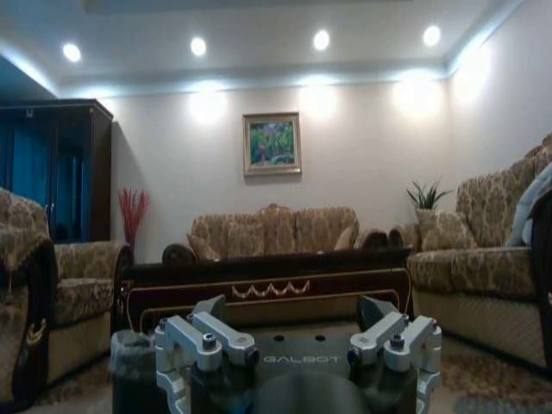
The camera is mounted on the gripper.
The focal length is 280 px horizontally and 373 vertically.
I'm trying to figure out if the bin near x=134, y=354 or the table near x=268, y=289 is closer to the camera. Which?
The bin
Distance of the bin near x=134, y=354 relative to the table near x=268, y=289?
0.77 meters
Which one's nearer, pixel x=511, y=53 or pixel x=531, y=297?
Pixel x=531, y=297
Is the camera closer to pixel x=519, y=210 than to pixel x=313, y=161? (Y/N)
Y
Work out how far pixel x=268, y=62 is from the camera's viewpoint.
3.85 meters
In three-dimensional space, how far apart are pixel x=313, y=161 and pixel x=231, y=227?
1.34 meters
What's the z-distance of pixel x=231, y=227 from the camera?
3.31 meters
